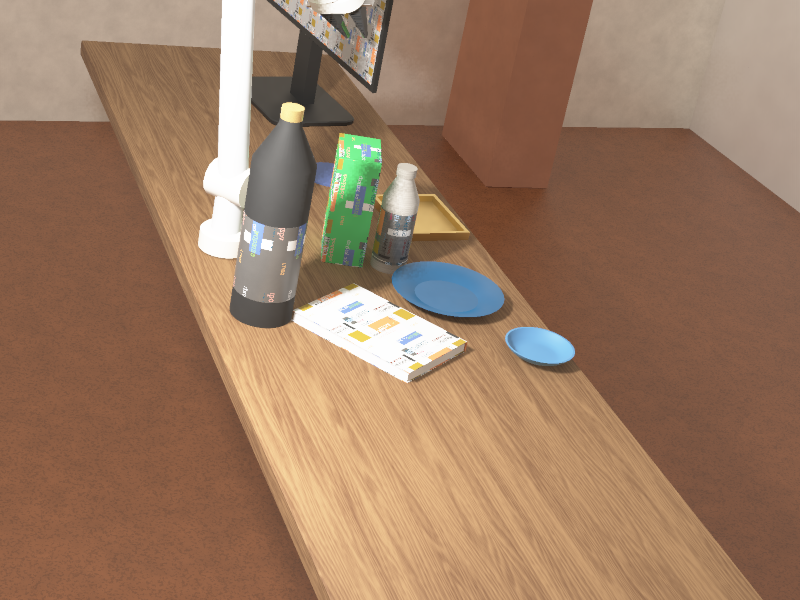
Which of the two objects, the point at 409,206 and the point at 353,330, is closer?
the point at 353,330

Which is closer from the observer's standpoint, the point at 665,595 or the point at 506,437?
the point at 665,595

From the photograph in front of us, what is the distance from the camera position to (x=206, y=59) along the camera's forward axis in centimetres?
303.9

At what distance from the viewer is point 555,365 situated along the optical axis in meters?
2.188

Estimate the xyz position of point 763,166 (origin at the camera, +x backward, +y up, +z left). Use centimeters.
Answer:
(-541.6, 46.5, -126.5)

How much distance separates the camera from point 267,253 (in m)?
2.093

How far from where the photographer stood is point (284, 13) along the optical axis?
290.7cm

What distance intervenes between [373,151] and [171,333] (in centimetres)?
158.7

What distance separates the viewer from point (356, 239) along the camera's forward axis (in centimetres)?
234.0

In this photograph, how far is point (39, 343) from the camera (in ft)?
11.947

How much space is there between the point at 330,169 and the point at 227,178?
0.430m

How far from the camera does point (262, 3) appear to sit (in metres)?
4.874

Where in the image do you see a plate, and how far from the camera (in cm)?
(448, 289), 234.4 cm

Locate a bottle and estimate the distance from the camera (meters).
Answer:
(274,224), 2.073 meters

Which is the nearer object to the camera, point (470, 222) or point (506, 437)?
point (506, 437)

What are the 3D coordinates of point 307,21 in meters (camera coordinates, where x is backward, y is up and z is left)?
(-2.824, 0.505, 0.168)

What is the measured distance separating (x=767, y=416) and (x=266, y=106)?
1.751 metres

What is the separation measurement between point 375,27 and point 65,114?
7.918 ft

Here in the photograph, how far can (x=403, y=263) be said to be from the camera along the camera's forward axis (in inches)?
93.13
